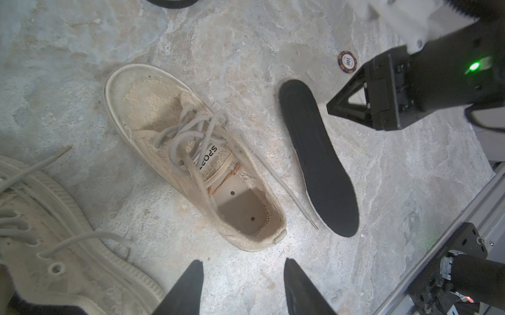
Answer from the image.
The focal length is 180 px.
Want to know: the shoe @ [163, 120] or the poker chip, nearer the gripper tips?

The shoe

How far in front of the end effector tip, along its axis, is the black insole @ [328, 184] in millimetres? Roughly is fine.

170 mm

gripper has to go left to reach the black insole @ [328, 184]?

No

